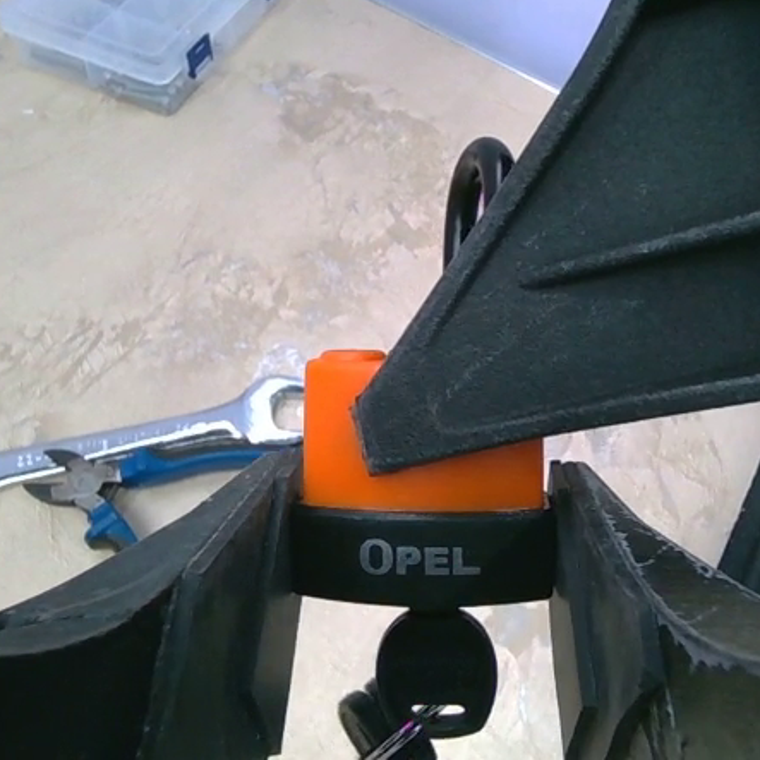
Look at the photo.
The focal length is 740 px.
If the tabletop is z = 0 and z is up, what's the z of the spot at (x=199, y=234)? 0.0 cm.
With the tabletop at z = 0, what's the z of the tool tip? 25.4 cm.
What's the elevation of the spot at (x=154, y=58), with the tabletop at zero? 3.8 cm.
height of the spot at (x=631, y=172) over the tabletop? 32.0 cm.
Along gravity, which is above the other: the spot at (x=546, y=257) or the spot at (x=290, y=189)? The spot at (x=546, y=257).
